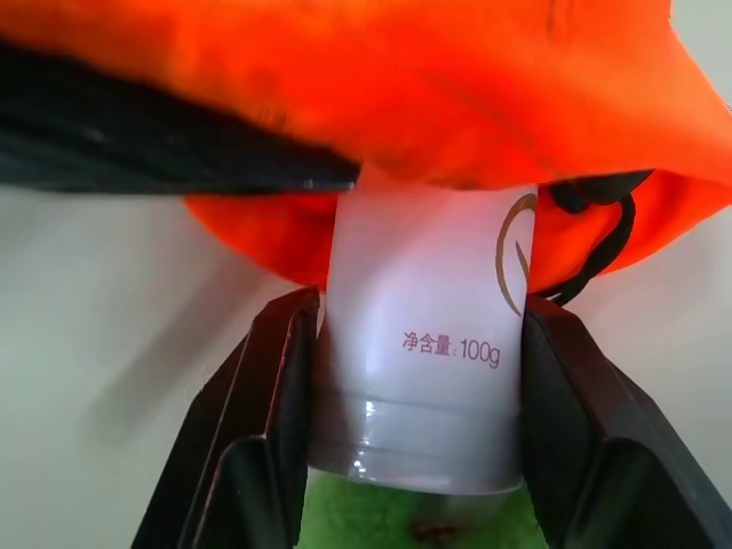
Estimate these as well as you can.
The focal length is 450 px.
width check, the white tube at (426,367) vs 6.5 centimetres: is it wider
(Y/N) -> N.
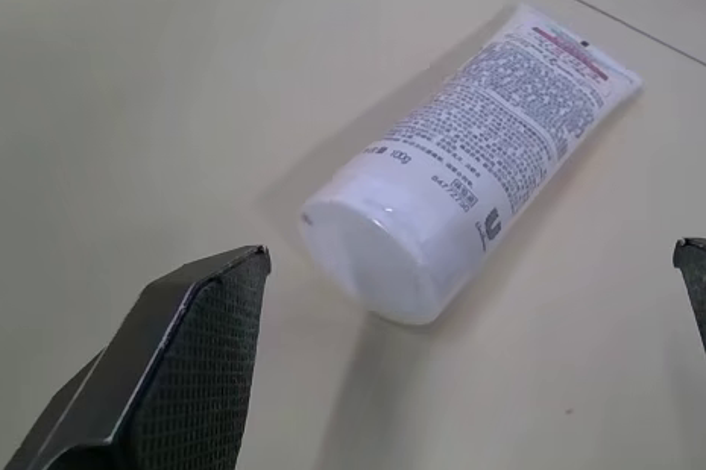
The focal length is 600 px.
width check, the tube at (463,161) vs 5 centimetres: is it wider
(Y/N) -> N.
